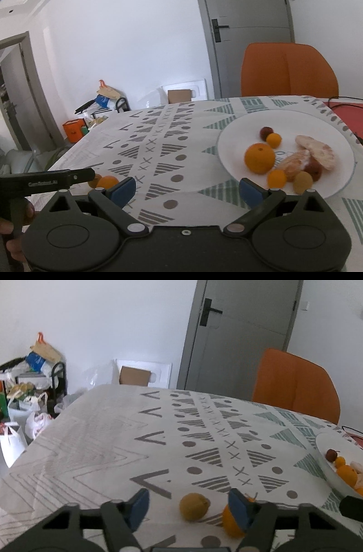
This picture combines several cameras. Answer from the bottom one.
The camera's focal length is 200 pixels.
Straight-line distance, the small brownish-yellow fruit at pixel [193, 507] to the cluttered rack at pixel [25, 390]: 1.79 meters.
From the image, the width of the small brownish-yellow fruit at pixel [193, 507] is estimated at 0.03 meters.
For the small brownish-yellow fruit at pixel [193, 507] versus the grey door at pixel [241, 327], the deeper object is the grey door.
